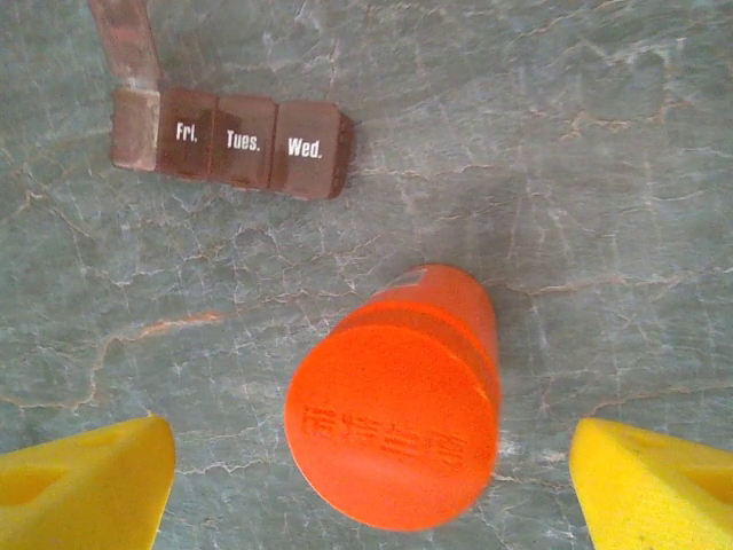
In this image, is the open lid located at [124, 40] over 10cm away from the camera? Yep
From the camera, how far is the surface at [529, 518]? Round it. Approx. 21cm
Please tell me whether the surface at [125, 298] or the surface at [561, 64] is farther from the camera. The surface at [125, 298]
